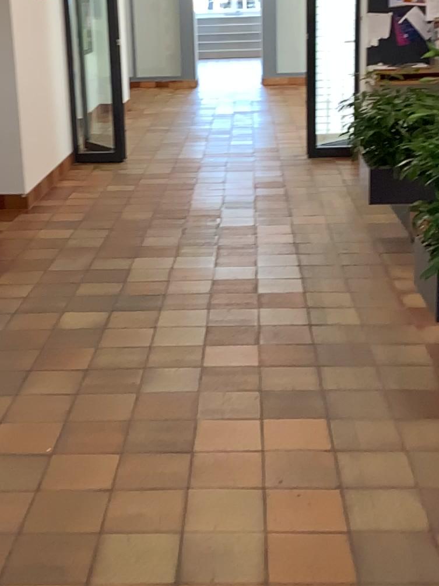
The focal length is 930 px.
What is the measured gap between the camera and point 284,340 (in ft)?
14.2

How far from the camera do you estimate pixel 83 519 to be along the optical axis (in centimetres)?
299

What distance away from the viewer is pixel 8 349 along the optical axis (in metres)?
4.33

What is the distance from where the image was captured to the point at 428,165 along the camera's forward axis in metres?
3.67

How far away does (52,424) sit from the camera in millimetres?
3619

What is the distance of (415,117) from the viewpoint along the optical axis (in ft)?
12.9

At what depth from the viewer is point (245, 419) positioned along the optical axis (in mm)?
3622

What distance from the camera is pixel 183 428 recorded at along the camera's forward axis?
11.7 feet

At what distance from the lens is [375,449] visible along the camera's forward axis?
337cm
